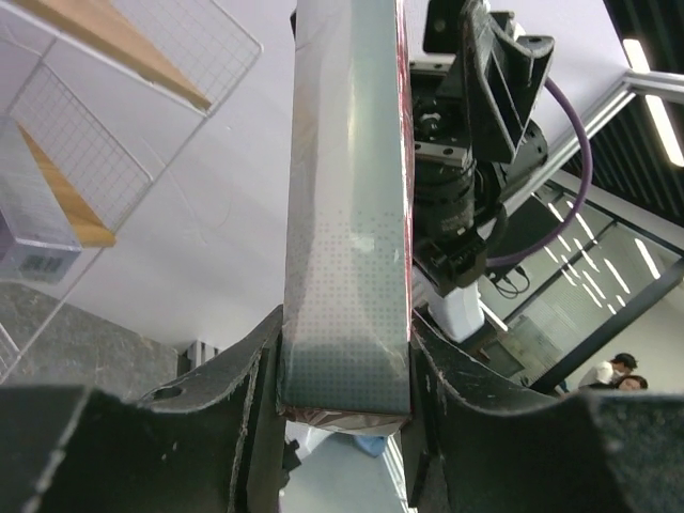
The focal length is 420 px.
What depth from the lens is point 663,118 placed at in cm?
279.2

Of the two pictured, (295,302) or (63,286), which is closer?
(295,302)

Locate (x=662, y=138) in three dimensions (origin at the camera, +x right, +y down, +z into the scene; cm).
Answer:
(223.9, -85.2, 295.6)

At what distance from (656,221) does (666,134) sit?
1395mm

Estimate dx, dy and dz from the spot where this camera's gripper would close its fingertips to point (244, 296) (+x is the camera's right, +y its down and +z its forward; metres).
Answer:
(-0.195, 0.055, 0.643)

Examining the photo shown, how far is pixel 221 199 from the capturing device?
0.682m

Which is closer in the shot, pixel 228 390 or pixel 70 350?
pixel 228 390

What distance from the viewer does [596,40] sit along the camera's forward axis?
722 mm

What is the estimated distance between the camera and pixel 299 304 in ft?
0.363

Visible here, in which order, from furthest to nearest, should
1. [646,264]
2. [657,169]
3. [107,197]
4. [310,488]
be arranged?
[646,264] > [657,169] > [310,488] > [107,197]

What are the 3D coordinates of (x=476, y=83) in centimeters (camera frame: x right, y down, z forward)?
(5.8, -7.9, 19.0)

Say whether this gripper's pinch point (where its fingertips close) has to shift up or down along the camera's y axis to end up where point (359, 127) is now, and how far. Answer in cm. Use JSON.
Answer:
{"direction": "up", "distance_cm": 5.8}

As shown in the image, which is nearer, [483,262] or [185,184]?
[483,262]

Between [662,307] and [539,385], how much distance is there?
1.297 meters

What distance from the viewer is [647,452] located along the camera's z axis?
1.21 inches

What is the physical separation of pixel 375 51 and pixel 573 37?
29.53 inches

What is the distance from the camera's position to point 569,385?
3.905 metres

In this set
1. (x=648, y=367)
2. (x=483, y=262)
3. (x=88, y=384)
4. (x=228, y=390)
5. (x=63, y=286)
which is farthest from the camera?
(x=648, y=367)

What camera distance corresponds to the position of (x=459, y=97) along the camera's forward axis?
0.861 feet

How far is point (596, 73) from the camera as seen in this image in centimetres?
75.9

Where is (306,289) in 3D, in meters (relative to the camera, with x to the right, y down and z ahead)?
(-0.011, 0.008, 0.112)

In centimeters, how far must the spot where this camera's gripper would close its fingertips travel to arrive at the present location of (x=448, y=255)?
23.1

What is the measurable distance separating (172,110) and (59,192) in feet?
0.797

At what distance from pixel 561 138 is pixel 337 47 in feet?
2.632

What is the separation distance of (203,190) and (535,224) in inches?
28.56

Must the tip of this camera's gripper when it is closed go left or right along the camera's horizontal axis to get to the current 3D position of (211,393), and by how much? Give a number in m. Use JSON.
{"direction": "left", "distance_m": 0.022}

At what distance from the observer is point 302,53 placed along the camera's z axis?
0.145 m
